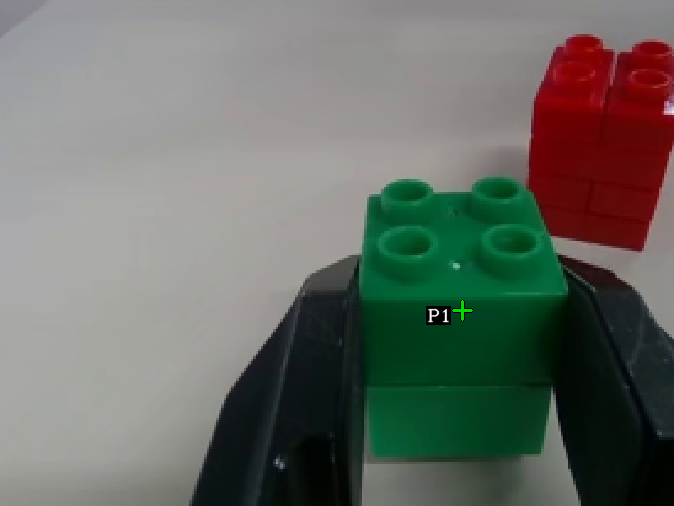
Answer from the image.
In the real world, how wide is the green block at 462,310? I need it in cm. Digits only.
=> 2.9
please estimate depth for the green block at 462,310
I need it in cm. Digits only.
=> 8.1
